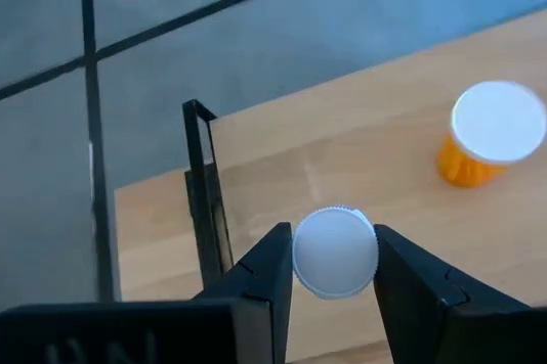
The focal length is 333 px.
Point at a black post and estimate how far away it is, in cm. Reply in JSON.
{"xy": [205, 184], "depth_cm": 23.5}
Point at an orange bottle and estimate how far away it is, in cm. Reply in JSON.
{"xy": [491, 133], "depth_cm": 17.1}
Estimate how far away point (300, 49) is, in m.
1.434
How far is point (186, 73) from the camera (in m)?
1.535
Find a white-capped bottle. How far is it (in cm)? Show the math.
Location: (334, 251)
Opposite edges: (331, 207), (339, 298)
Span in the image = sqrt((339 - 331)**2 + (298 - 207)**2) = 91 px
True span ~ 2.6 cm
Depth = focal length * true span / span in the image = 333 * 2.6 / 91 = 9.5 cm
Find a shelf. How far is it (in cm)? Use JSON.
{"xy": [385, 205], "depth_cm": 23.7}
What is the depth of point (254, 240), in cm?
24.9
